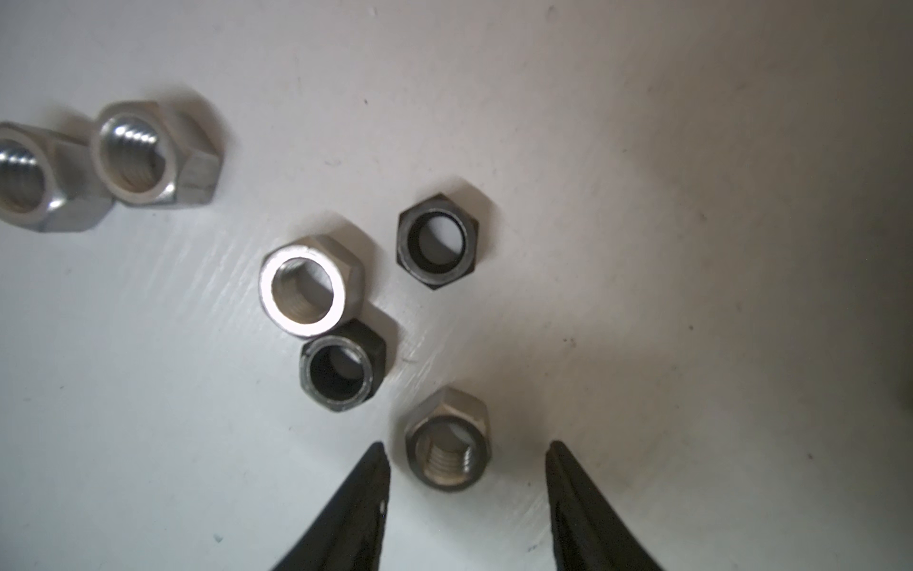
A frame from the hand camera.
Does moving the black nut @ (435, 274) leftward, as the camera sees it, eat into the gap between it and the silver nut @ (140, 151)? Return JSON.
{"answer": "yes"}
In an image editor, if I drag the silver nut @ (140, 151) horizontally until it overlaps the gripper, which direction, left or right, do I drag? Return JSON.
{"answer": "right"}
Tearing strips off a print of this image starting at its top, which of the black nut @ (435, 274) or the silver nut @ (140, 151) is torn away first? Return JSON.
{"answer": "the silver nut"}
